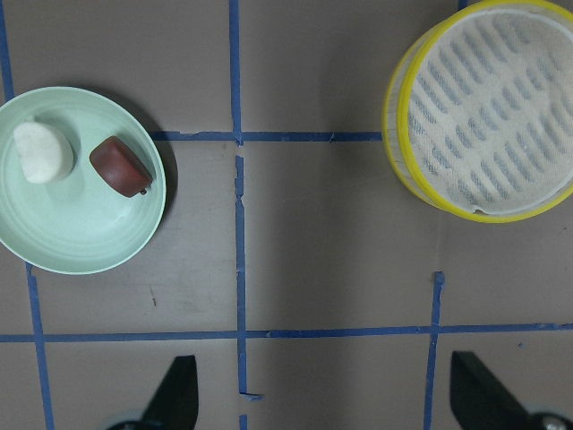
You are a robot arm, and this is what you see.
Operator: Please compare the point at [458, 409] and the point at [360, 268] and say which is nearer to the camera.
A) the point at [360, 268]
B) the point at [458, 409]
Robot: B)
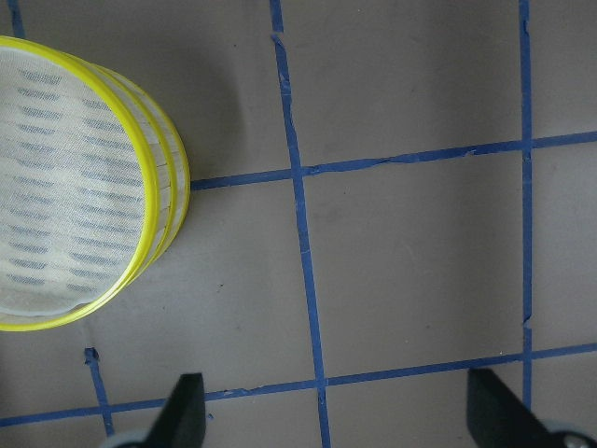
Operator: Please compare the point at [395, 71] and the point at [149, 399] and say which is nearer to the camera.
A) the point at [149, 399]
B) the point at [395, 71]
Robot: B)
